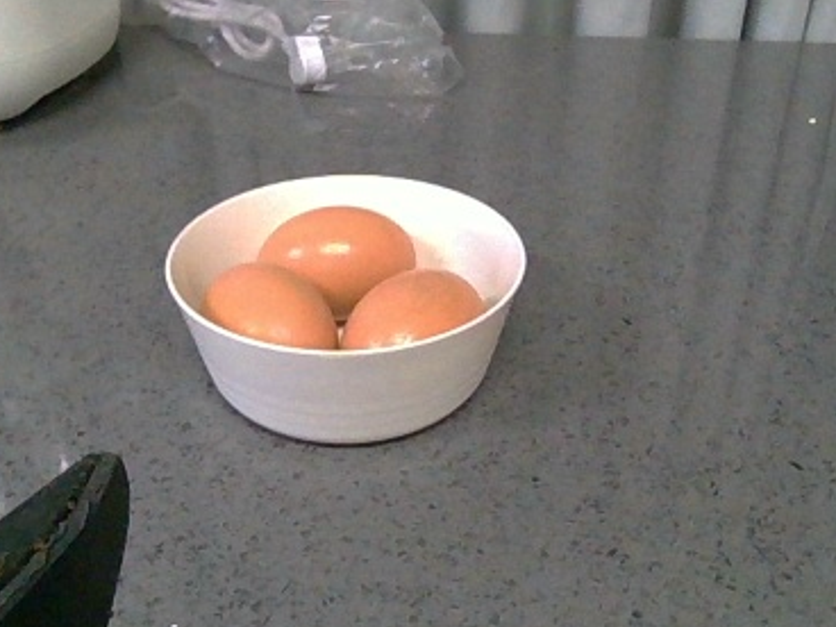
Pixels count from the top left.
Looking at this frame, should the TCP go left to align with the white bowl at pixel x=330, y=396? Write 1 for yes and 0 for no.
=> 1
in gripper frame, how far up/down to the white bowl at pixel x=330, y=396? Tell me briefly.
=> You'd move 9.5 centimetres down.
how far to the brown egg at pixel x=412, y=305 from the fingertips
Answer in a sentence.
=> The brown egg at pixel x=412, y=305 sits 18.2 centimetres from the gripper's fingertips.
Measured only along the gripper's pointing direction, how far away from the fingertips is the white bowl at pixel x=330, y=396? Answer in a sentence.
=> The remaining forward travel before the fingers are even with the white bowl at pixel x=330, y=396 is 14.1 centimetres.
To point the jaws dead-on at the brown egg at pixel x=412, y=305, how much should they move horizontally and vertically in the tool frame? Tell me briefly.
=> Shift 0.7 centimetres left and 7.8 centimetres down.
